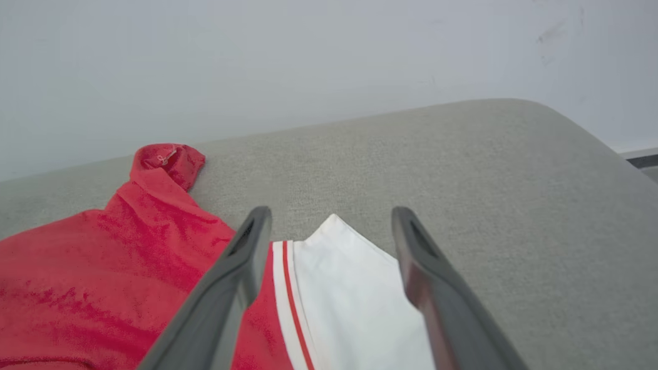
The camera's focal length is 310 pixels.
[request] Which sits further from the lens, pixel (58, 245) or pixel (655, 118)?
[reply] pixel (655, 118)
[request] Please tell me whether pixel (628, 225) or pixel (365, 162) is farther from the camera.
[reply] pixel (365, 162)
[request] how far away is pixel (216, 292) from the camera in this shot
[m] Roughly is fine. Digits only.
[reply] 0.07
[request] please estimate depth for pixel (254, 102)
[m] Roughly is fine. Digits only.
[reply] 0.57
[request] distance from camera to pixel (629, 9)? [m] Roughly is fine. Digits only.
[reply] 0.51
